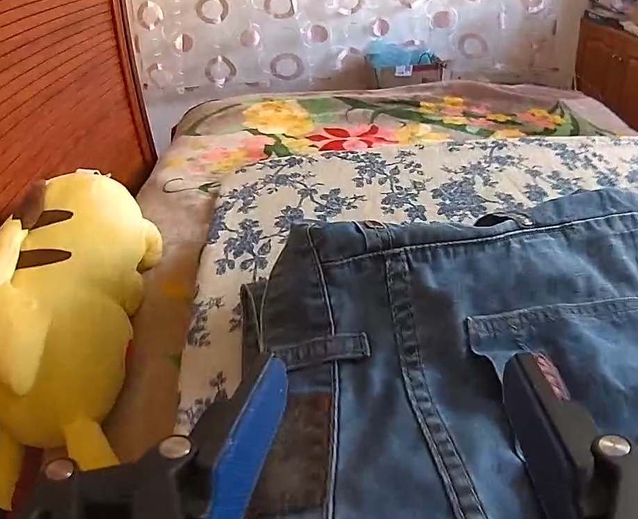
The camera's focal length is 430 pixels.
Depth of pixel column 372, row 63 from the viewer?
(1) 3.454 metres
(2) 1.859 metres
(2) 1.859 metres
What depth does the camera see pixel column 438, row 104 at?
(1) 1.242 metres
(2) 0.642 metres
(1) 1.242 metres
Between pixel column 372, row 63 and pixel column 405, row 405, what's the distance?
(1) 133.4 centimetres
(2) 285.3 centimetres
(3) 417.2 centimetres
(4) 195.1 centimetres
(4) 195.1 centimetres
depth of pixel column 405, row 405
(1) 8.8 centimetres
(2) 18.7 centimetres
(2) 18.7 centimetres
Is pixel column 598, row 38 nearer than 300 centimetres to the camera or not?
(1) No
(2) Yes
(2) Yes
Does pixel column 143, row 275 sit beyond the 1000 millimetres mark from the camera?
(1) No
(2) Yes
(1) No
